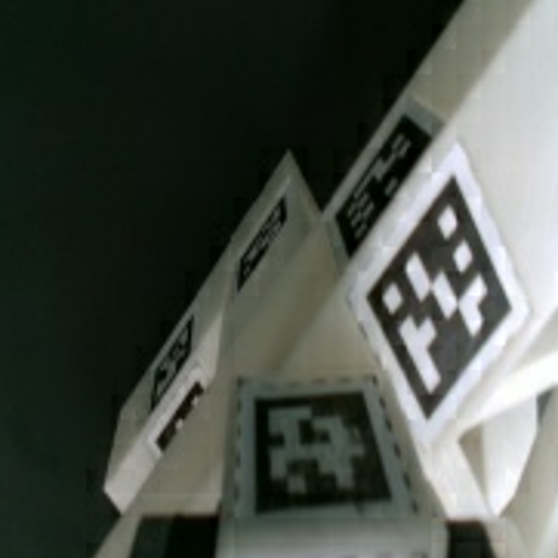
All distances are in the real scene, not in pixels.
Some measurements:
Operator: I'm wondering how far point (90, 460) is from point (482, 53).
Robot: The distance is about 6.8 inches.
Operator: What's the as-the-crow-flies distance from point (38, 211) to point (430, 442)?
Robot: Just about 5.8 inches.
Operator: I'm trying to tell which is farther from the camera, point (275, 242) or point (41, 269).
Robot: Point (41, 269) is further.
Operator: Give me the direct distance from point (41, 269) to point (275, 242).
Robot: It's about 3.8 inches.
